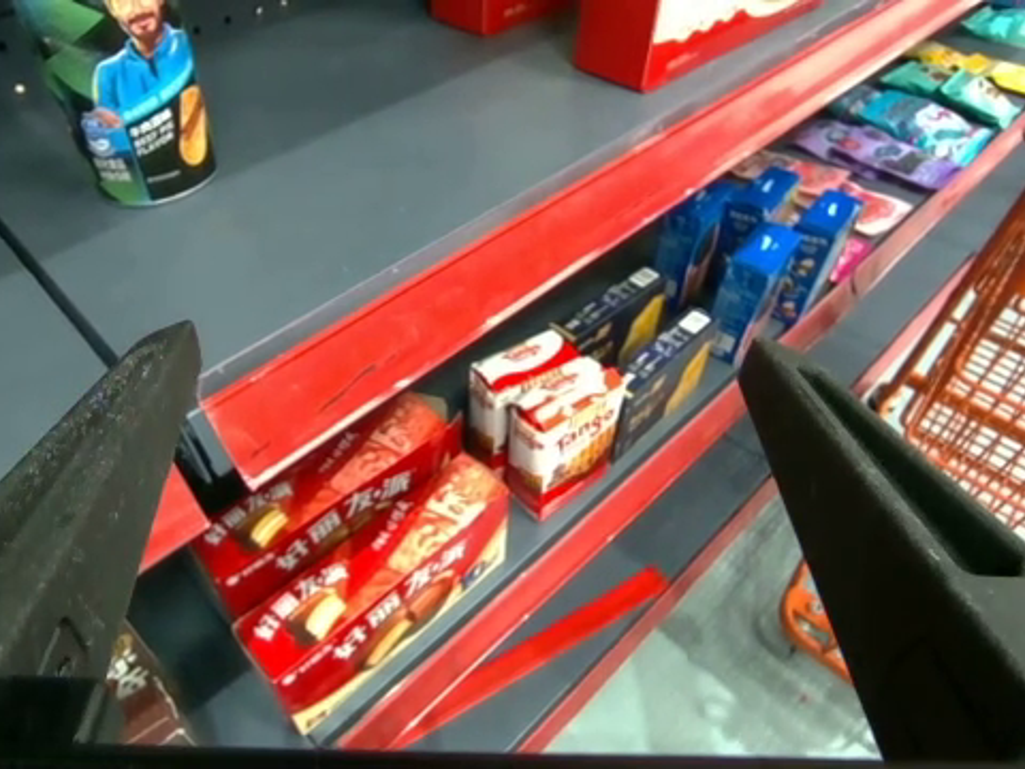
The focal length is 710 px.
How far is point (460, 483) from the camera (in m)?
0.58
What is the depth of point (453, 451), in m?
0.66
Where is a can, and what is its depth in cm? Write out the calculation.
Location: (112, 43)
Edge pixels: (65, 112), (192, 61)
Apparent size = √((192 - 65)² + (112 - 61)²) = 137 px
True size ≈ 5.9 cm
Distance = focal length · true size / apparent size = 710 · 5.9 / 137 = 30.6 cm
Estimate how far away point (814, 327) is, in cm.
82.9
